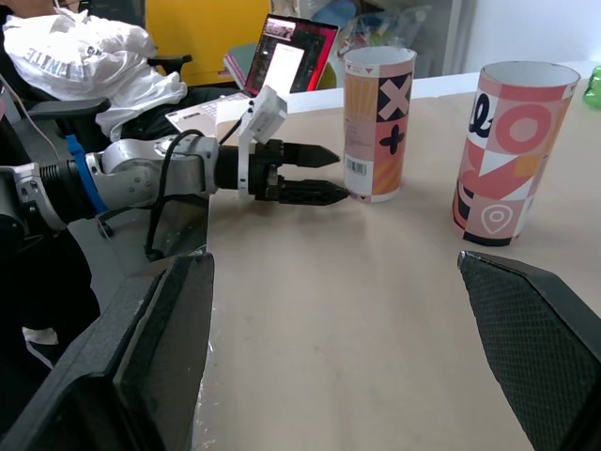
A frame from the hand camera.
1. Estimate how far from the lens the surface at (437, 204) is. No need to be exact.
roughly 39cm
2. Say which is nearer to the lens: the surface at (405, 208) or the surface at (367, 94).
the surface at (367, 94)
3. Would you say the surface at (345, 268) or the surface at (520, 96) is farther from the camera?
the surface at (345, 268)
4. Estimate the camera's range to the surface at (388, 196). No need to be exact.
roughly 40cm
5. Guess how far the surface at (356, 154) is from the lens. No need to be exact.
roughly 38cm
